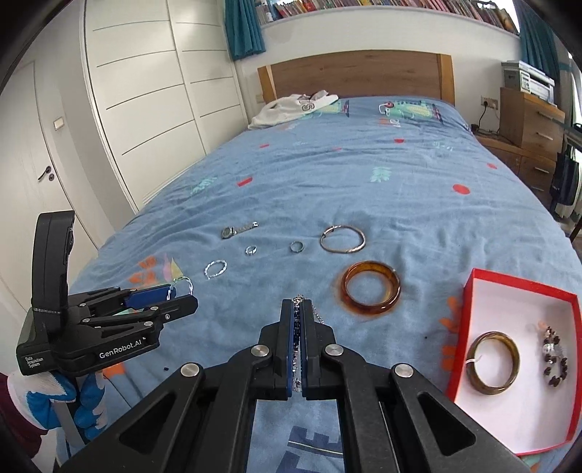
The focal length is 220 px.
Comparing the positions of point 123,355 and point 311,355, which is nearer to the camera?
point 311,355

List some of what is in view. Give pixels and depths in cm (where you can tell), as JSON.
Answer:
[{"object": "dark bead bracelet", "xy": [554, 361]}, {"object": "amber bangle", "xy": [371, 287]}, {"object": "smaller twisted hoop", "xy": [215, 269]}, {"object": "thin silver bangle", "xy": [342, 238]}, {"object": "brown bangle", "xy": [493, 364]}, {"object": "red box", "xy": [469, 316], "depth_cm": 17.0}]

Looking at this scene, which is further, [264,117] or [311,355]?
[264,117]

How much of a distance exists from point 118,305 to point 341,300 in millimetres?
248

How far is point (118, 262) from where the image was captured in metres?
0.459

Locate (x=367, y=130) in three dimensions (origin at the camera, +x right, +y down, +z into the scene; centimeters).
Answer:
(30.3, -50.0, 82.9)

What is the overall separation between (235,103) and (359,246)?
6.562ft

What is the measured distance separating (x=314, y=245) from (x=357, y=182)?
0.719ft

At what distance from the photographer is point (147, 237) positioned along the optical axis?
1.642 ft

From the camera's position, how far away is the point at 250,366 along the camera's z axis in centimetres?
7.0

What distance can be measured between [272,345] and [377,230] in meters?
0.295

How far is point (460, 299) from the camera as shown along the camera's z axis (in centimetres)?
21.2

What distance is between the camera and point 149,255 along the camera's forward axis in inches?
16.74

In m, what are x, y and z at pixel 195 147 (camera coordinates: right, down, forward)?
(-0.720, -0.719, 1.364)

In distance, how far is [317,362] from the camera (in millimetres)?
74

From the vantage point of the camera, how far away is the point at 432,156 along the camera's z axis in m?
0.554

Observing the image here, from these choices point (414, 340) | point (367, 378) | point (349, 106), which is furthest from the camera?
point (349, 106)

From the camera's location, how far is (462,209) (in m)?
0.339
